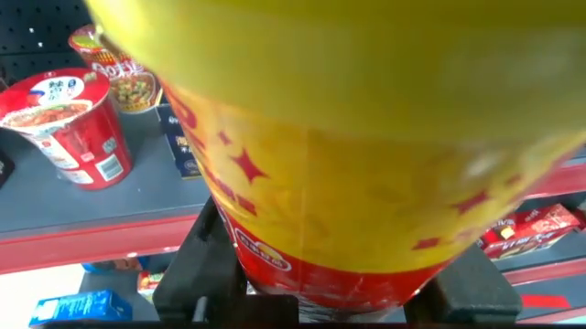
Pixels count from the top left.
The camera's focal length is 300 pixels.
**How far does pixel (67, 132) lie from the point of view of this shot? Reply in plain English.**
In camera coordinates, pixel (67, 132) has a depth of 267 millimetres.

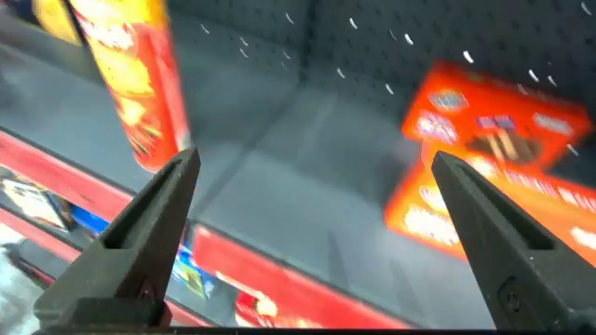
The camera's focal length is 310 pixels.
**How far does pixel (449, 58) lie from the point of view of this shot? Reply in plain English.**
In camera coordinates, pixel (449, 58) has a depth of 360 millimetres.

